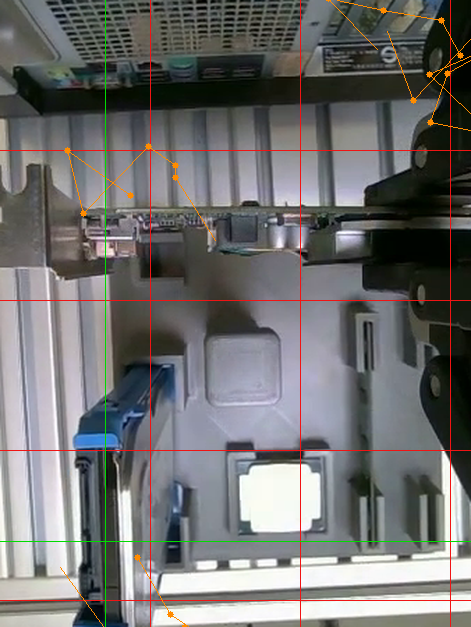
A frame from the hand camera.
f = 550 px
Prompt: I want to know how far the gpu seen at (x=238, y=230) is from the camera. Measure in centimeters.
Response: About 16.5 cm

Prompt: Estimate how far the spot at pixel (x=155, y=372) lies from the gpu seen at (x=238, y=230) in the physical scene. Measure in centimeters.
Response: About 15.3 cm

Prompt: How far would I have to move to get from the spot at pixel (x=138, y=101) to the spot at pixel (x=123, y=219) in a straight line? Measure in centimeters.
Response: About 18.2 cm

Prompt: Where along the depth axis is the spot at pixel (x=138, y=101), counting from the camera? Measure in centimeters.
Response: About 31.8 cm

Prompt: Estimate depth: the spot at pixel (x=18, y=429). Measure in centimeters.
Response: About 35.5 cm

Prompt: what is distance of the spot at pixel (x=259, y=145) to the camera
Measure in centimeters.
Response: About 34.5 cm

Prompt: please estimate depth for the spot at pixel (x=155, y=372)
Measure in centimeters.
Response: About 30.0 cm

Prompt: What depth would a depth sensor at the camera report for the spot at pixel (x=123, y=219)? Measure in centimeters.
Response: About 16.6 cm

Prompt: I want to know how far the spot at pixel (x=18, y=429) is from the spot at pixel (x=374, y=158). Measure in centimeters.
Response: About 28.7 cm

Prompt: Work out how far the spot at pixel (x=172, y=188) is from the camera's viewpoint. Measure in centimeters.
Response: About 34.5 cm

